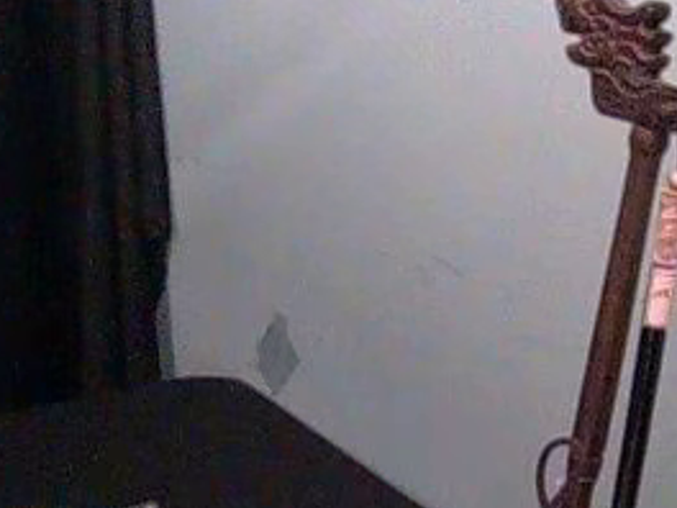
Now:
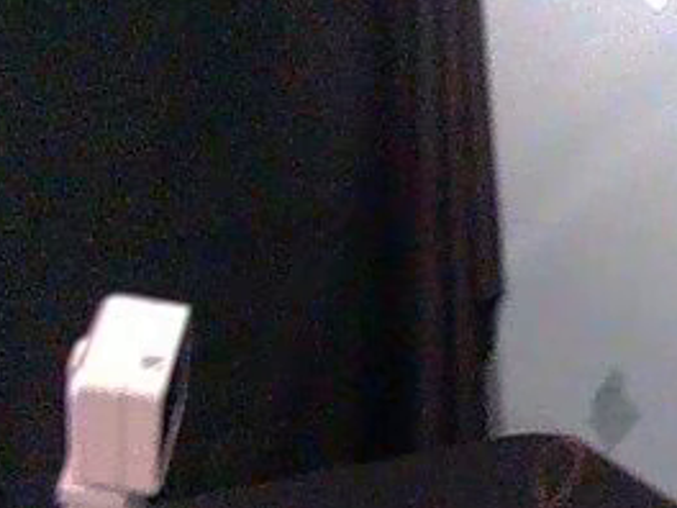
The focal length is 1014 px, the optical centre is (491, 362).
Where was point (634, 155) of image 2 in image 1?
[295, 104]
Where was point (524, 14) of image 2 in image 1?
out of view
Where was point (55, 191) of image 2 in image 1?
out of view
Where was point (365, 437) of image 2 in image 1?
[24, 381]
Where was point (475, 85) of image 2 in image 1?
[138, 16]
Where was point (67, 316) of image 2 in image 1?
out of view
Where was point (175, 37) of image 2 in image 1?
out of view
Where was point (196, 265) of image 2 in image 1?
out of view
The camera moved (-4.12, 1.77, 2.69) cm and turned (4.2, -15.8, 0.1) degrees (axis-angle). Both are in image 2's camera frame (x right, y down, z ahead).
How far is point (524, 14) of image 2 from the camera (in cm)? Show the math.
Match in image 1: out of view, so can't triangulate
Depth by eye ≈ 86.9 cm
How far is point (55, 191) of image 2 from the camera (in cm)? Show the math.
Match in image 1: out of view, so can't triangulate
Depth by eye ≈ 82.8 cm
